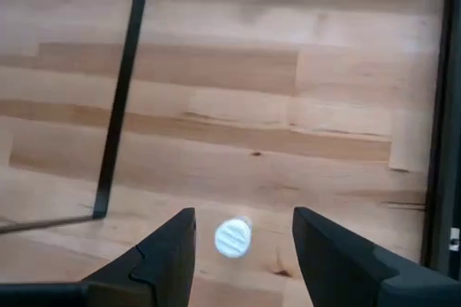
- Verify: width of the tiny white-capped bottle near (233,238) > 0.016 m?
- Yes.
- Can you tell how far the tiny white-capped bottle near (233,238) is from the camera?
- Roughly 22.6 cm.
